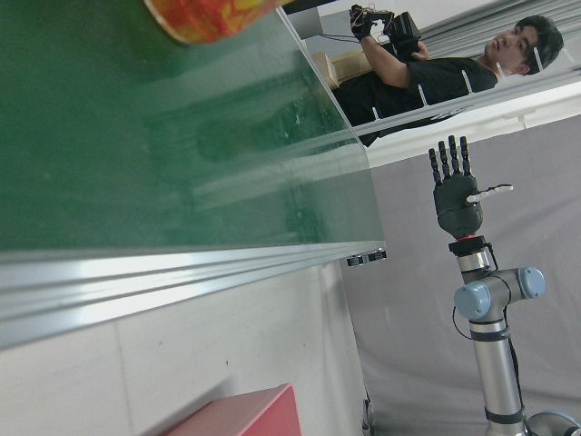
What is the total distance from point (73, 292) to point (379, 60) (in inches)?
65.95

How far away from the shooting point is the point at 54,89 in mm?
118

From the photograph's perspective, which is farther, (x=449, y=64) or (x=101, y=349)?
(x=449, y=64)

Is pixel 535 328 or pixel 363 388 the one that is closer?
pixel 535 328

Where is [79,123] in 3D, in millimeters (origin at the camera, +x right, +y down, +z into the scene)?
(-63, -28, 124)

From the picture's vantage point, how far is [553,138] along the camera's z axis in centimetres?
131.9

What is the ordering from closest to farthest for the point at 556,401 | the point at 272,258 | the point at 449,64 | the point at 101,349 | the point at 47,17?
the point at 47,17 < the point at 272,258 < the point at 101,349 < the point at 556,401 < the point at 449,64

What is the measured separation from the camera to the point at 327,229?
461mm

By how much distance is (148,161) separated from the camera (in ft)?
0.504

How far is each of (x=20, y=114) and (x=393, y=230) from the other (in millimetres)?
1415

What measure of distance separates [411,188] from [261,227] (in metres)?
1.265

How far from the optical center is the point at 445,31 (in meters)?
2.416

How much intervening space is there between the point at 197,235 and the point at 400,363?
141.8 centimetres

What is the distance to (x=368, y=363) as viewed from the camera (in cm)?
148.0

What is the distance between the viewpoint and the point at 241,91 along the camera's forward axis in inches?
10.68

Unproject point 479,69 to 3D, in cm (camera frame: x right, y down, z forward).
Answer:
(70.5, -55.8, 157.0)

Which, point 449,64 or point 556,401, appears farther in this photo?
point 449,64

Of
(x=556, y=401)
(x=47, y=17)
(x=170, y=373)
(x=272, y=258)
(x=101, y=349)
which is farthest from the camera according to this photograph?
(x=556, y=401)

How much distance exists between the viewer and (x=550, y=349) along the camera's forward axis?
129.9 centimetres

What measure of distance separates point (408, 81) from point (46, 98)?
1576 mm

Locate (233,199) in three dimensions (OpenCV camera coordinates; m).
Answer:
(-0.031, -0.010, 0.223)

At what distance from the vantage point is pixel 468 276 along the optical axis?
1.062 meters

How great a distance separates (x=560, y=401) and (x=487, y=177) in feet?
2.400
